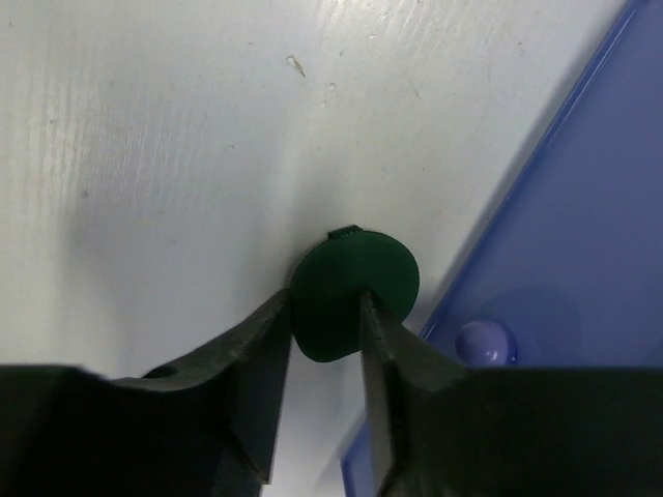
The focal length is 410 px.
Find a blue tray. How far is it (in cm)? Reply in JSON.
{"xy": [563, 269], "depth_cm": 11.7}
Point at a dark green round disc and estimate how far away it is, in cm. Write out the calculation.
Pixel: (357, 261)
Endpoints: (293, 325), (406, 249)
Size in pixels = √((406 − 293)² + (325 − 249)²) = 136 px
Real size ≈ 4.8 cm
Depth = focal length × real size / size in pixels = 410 × 4.8 / 136 = 14.5 cm
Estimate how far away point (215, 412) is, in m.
0.064
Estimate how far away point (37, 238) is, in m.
0.125
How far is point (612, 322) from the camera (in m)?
0.100
